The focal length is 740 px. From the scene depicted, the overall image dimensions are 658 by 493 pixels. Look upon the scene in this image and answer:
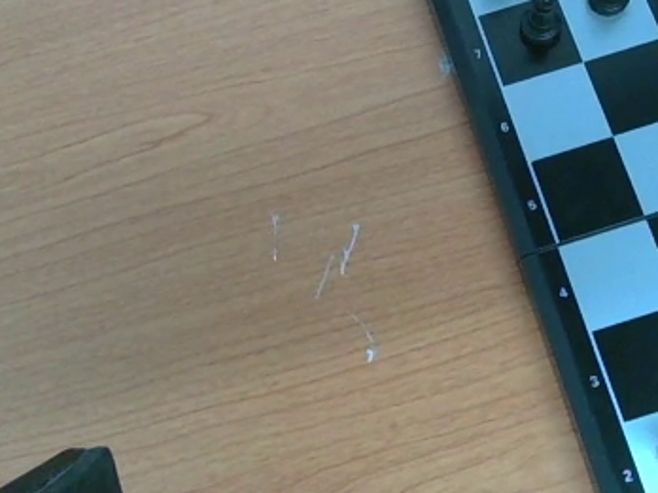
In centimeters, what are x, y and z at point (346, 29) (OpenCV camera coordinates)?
(0.8, -9.1, 30.8)

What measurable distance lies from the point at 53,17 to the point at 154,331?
150 mm

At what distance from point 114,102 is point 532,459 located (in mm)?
220

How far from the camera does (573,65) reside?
10.52 inches

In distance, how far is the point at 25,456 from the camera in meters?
0.291

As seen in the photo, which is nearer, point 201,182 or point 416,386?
point 416,386

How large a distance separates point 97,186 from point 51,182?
2.0 cm

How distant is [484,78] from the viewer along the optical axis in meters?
0.274

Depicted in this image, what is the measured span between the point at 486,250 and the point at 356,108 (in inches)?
3.09

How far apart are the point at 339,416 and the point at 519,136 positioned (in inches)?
4.77

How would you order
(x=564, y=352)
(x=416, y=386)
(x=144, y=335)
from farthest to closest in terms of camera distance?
(x=144, y=335) > (x=416, y=386) > (x=564, y=352)

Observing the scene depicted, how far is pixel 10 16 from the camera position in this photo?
0.342 meters

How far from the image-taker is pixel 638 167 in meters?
0.253

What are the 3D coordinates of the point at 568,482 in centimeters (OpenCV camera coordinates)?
(8.3, 8.2, 24.9)

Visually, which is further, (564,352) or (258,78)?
(258,78)

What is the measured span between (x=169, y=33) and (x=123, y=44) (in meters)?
0.020

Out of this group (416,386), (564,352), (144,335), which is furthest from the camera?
(144,335)

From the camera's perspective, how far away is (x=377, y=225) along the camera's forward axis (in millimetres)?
285

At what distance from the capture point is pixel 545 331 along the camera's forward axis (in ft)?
0.814

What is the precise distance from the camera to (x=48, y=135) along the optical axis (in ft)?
1.061

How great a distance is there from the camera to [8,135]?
327 millimetres

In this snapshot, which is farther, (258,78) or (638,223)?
(258,78)

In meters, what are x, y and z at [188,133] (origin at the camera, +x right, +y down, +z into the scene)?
(-0.057, -0.047, 0.311)
